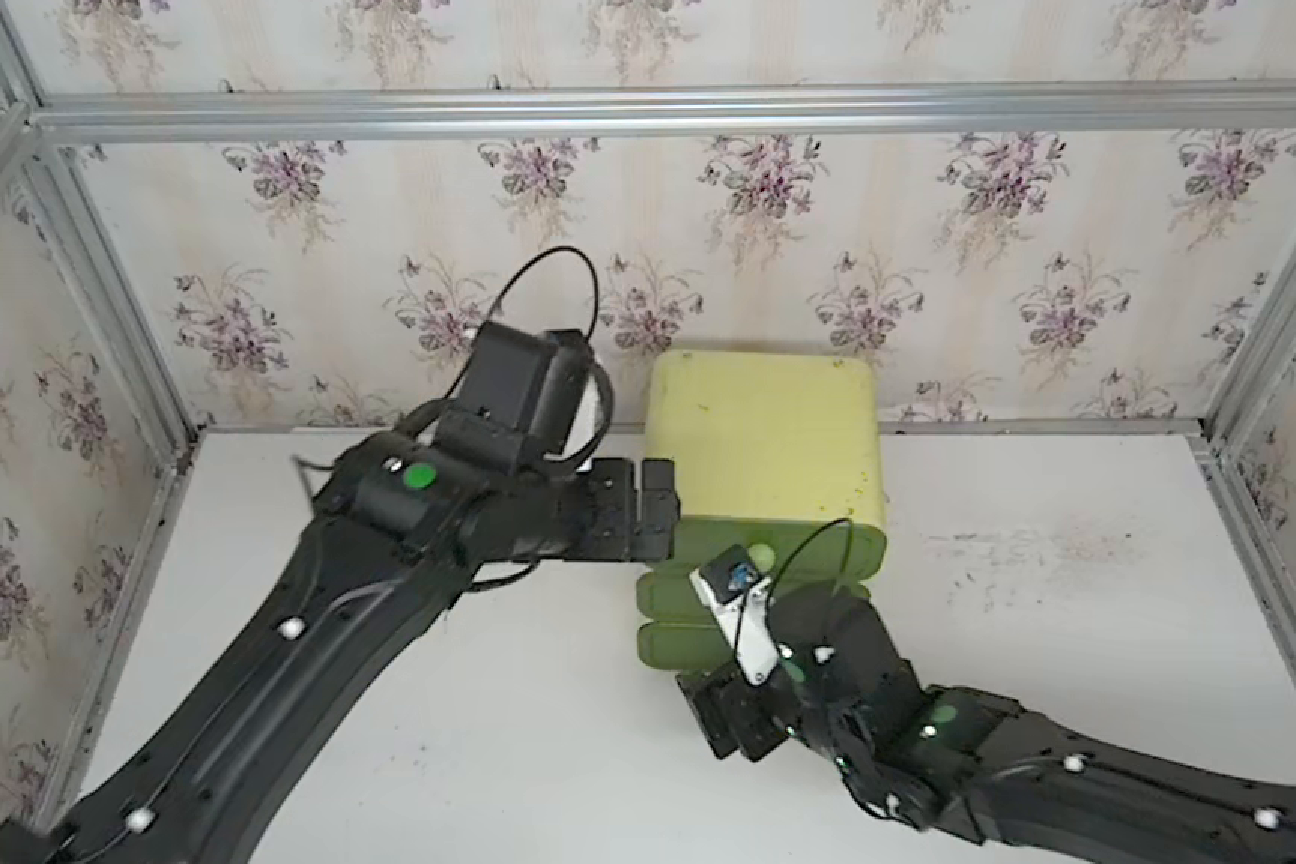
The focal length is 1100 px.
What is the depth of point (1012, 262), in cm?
112.5
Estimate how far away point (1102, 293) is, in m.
1.161
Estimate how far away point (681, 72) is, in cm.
96.7
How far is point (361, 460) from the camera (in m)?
0.534
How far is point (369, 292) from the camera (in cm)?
111.5
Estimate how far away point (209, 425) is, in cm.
125.1
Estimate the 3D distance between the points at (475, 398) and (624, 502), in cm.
13.7
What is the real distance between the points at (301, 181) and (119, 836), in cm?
76.7
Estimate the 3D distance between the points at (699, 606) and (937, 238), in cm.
53.7
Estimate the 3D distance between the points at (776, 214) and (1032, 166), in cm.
24.5
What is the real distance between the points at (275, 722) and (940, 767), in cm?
35.5
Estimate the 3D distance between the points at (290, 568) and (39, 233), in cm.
71.9
